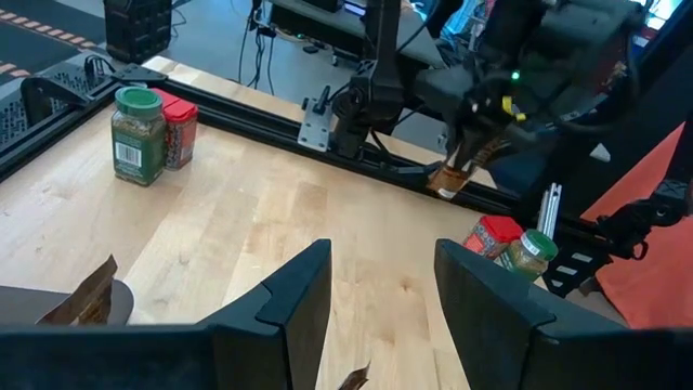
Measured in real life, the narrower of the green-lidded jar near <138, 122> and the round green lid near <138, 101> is the round green lid.
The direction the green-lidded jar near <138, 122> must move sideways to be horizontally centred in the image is right.
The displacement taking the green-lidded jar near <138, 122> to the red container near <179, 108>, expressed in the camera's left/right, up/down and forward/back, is 1.8 centimeters right, 2.8 centimeters up and 5.3 centimeters forward.
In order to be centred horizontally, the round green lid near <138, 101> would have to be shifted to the right.
